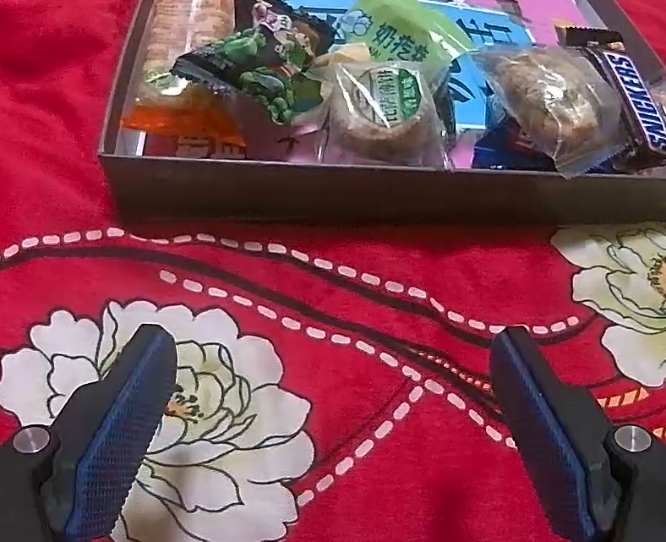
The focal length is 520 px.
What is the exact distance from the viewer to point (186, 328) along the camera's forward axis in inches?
6.82

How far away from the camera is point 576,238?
22.0cm

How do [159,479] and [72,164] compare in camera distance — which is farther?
[72,164]

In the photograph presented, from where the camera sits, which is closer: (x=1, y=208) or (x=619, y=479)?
(x=619, y=479)

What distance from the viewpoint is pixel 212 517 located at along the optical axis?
13.9 cm

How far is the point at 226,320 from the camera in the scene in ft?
0.58

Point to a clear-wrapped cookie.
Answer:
[552, 99]

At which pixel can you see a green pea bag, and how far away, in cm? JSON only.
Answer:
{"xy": [264, 61], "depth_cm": 18.9}

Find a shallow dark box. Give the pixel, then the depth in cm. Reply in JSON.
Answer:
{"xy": [400, 196], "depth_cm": 19.6}

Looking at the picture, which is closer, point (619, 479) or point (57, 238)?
point (619, 479)

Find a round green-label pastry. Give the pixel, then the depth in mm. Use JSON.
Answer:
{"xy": [387, 112], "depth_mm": 181}

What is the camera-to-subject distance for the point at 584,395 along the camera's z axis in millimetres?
89

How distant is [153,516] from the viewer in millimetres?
134

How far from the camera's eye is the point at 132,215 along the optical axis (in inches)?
7.36

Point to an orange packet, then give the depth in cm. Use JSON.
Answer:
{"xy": [182, 24], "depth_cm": 21.3}

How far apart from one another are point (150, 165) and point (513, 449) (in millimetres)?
160

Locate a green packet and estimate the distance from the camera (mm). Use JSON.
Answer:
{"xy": [400, 35], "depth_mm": 220}

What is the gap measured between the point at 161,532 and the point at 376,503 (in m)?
0.07

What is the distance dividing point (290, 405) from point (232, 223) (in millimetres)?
73

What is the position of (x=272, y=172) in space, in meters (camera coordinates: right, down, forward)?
(-0.021, -0.034, 0.178)

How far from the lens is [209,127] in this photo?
0.20 metres

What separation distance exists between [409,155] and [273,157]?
5.5 centimetres

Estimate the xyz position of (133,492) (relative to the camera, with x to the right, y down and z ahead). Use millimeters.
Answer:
(-58, 67, 137)
